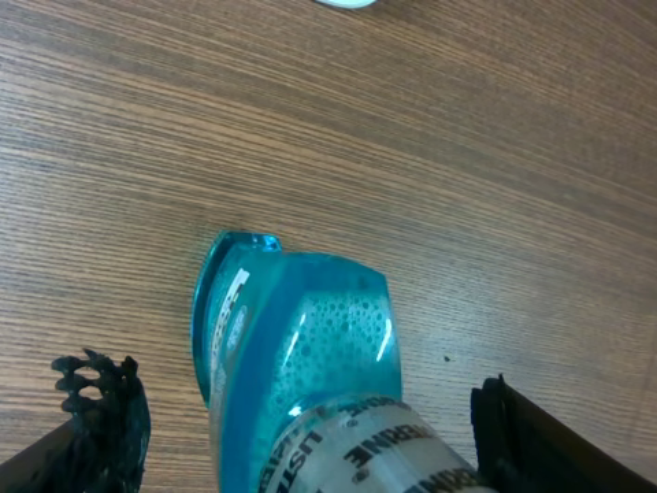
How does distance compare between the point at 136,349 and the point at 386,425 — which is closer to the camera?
the point at 386,425

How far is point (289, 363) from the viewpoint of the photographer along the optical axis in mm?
91

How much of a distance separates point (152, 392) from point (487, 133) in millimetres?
220

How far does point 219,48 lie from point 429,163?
4.72 inches

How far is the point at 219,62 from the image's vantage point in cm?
20.1

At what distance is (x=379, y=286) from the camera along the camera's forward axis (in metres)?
0.106

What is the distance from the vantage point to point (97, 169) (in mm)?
188

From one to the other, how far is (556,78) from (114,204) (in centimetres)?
25.2

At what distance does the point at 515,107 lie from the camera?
0.839 ft

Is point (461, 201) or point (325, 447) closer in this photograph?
point (325, 447)

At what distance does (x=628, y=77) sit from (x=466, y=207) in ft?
0.474

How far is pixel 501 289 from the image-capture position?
0.262 metres

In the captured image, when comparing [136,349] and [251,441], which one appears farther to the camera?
[136,349]

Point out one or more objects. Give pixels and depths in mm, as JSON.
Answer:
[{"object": "bottle", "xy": [293, 341], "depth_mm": 92}]

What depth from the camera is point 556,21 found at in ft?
0.856

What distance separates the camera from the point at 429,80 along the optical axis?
0.776ft

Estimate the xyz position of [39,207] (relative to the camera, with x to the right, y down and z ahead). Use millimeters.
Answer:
(-122, -16, 182)

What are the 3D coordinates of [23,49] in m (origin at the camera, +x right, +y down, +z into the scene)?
(-0.124, -0.080, 0.176)
